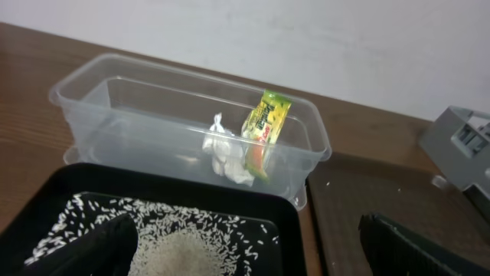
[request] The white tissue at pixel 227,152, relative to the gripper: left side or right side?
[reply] left
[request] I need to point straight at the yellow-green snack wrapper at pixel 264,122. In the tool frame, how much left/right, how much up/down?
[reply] right 2.6 centimeters, down 7.0 centimeters
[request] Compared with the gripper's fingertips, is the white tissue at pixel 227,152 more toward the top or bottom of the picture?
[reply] top
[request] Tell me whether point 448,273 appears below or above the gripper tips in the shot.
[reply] below
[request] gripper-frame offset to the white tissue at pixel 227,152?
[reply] left 2.2 centimeters, down 6.6 centimeters, forward 17.5 centimeters
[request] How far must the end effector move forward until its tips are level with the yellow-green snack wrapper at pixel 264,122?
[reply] ~27.3 centimeters
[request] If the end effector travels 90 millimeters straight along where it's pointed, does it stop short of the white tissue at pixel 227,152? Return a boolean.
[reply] true
